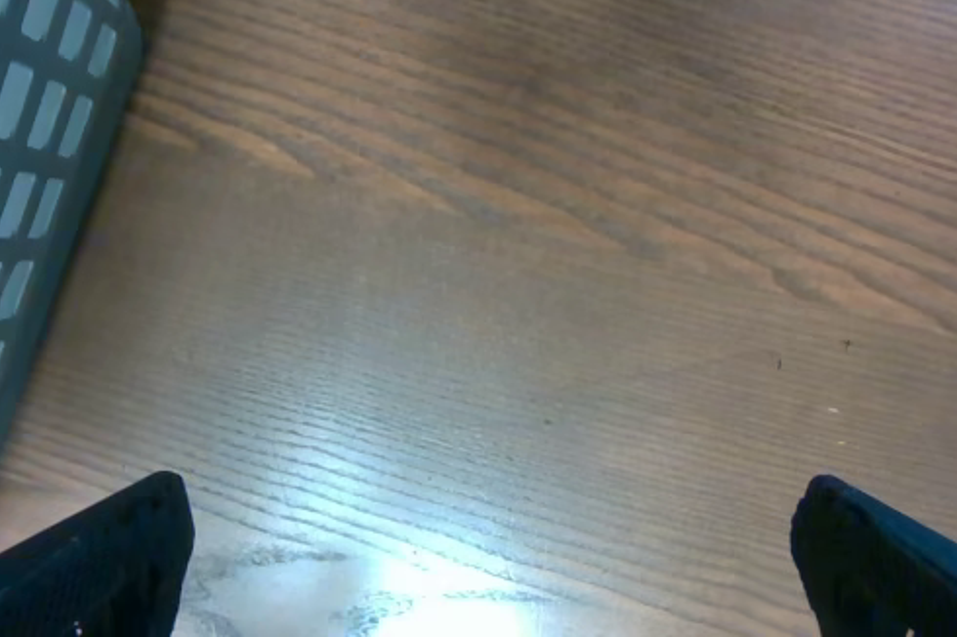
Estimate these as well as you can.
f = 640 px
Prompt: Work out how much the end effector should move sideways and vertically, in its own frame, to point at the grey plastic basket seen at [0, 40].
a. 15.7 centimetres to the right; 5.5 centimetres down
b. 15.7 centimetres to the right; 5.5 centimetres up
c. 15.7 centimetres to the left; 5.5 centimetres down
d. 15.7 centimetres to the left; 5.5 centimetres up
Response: d. 15.7 centimetres to the left; 5.5 centimetres up

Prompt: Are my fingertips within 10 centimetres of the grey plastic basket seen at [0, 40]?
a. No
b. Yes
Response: a. No

